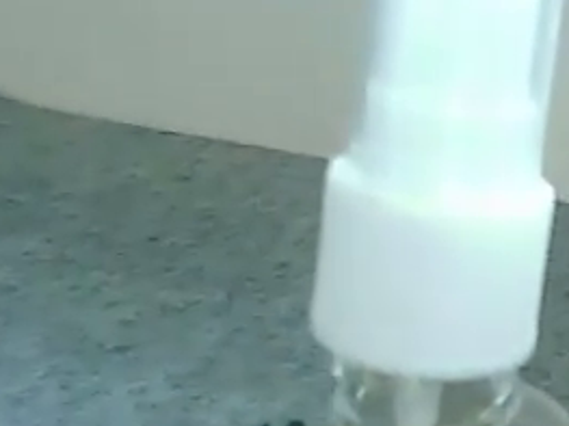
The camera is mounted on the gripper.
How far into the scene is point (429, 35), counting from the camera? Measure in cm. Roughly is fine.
8 centimeters

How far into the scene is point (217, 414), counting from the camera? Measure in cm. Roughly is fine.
28 centimeters

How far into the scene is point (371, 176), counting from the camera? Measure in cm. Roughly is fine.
9 centimeters

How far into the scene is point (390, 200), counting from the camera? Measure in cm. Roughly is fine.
9 centimeters

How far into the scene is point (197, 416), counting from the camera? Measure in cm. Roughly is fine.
28 centimeters

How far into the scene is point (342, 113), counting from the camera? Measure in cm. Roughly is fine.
44 centimeters

